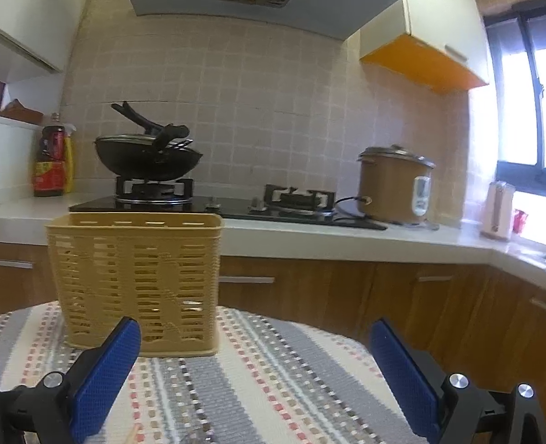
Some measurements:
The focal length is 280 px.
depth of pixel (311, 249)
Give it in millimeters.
502 millimeters

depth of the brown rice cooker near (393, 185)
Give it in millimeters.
834 millimeters

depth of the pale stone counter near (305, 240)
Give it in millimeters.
496 millimeters

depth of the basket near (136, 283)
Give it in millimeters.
239 millimeters

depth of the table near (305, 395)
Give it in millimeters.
230 millimeters

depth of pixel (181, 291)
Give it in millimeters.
254 millimeters

